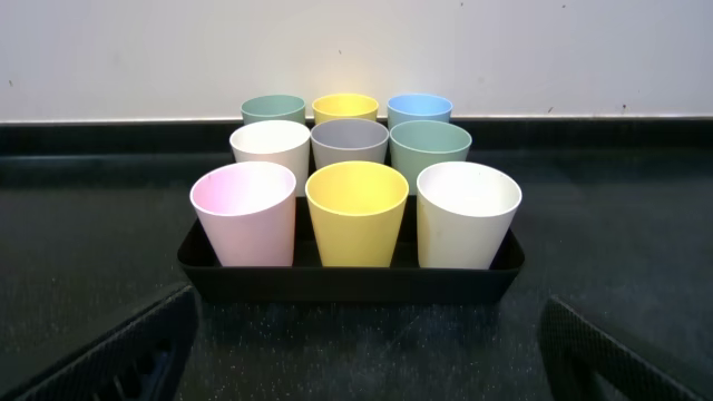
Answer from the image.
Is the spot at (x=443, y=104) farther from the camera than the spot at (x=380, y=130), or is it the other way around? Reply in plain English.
Looks like the spot at (x=443, y=104).
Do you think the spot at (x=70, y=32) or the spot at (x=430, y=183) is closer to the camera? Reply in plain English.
That would be the spot at (x=430, y=183).
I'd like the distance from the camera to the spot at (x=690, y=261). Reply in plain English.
It's roughly 0.33 m from the lens.
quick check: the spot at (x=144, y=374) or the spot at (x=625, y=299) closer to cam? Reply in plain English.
It's the spot at (x=144, y=374).
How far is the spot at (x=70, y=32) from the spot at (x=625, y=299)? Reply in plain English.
Approximately 0.63 m.
